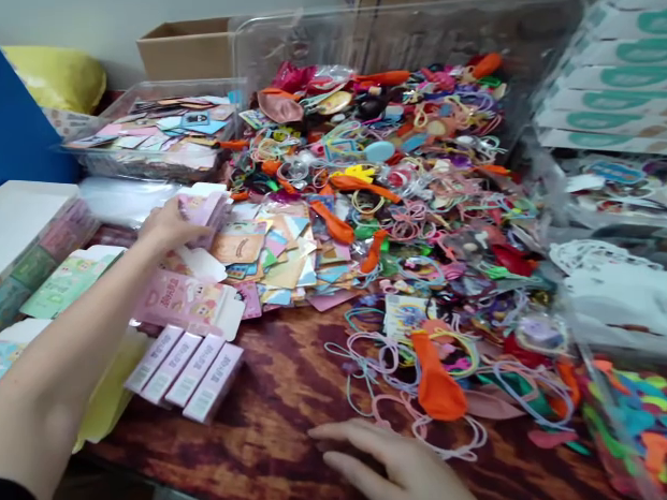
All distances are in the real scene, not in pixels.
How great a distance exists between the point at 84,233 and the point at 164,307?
261 mm

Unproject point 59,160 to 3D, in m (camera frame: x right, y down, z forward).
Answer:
(-0.515, -0.229, 0.511)

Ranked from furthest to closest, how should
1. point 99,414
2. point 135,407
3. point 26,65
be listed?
point 26,65 → point 135,407 → point 99,414

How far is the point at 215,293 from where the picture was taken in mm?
413

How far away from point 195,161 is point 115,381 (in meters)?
0.478

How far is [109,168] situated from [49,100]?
365 millimetres

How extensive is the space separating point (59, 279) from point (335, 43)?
71.7 cm

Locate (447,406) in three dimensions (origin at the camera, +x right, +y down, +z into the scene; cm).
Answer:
(9.8, 19.7, 41.5)

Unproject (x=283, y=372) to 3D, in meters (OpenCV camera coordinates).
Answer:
(-0.060, 0.187, 0.420)

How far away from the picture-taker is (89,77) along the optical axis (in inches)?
29.98

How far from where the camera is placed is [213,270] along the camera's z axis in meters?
0.428

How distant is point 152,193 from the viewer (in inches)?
23.48

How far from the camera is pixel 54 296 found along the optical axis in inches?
14.39

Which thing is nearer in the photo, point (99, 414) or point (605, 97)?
point (99, 414)

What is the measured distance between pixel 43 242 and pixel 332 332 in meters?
0.431

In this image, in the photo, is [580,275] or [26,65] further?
[26,65]

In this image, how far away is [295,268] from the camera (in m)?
0.458

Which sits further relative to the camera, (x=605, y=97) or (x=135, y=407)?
(x=605, y=97)

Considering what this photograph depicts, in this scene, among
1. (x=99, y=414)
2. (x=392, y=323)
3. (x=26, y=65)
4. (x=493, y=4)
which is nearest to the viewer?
(x=99, y=414)

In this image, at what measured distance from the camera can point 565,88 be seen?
0.530m

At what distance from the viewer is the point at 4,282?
32.9cm

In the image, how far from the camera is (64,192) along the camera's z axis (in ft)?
1.369

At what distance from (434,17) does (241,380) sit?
768 millimetres
